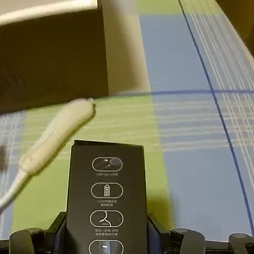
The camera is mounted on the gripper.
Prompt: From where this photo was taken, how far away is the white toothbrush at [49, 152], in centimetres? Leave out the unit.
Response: 26.0

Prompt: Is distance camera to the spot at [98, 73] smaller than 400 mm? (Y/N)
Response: Y

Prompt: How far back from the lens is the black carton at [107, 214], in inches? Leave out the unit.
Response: 4.6

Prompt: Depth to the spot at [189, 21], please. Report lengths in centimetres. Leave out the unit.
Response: 40.6

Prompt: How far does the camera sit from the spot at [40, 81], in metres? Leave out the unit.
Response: 0.272

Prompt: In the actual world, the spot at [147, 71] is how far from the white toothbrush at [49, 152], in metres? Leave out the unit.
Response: 0.160

